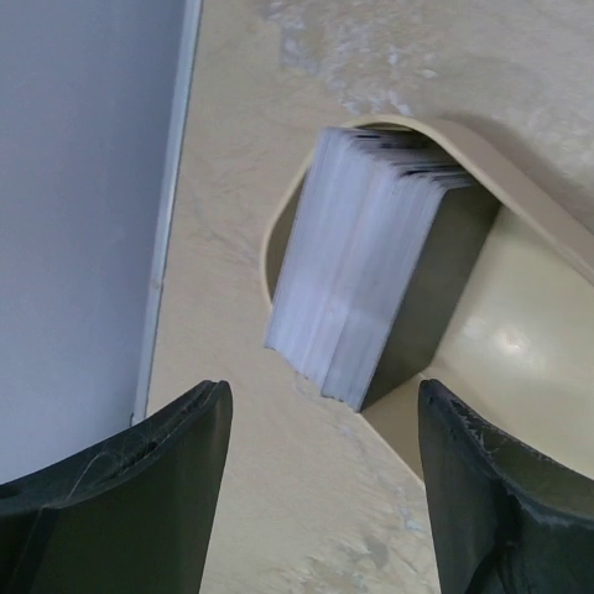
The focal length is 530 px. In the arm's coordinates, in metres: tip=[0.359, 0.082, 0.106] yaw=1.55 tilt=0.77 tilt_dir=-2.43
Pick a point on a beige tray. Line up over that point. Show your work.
Beige tray: at (573, 358)
Going straight down, the gripper lands at: (383, 353)
Gap right in the picture ≈ 0.050 m
Gap up in the picture ≈ -0.009 m
Picture right, in the arm's axes = (cos(yaw), sin(yaw)) = (cos(1.55), sin(1.55)) = (0.021, 1.000)
Picture up, in the arm's axes = (-sin(yaw), cos(yaw)) = (-1.000, 0.021)
Move = gap right * picture right + gap up * picture up = 0.050 * (0.021, 1.000) + (-0.009) * (-1.000, 0.021) = (0.010, 0.050) m
Goal = tip + move = (0.359, 0.082) + (0.010, 0.050) = (0.369, 0.132) m
Distance to move = sqrt(0.010^2 + 0.050^2) = 0.051 m
Already lined up (within 0.02 m)? 0.051 >= 0.02, so no
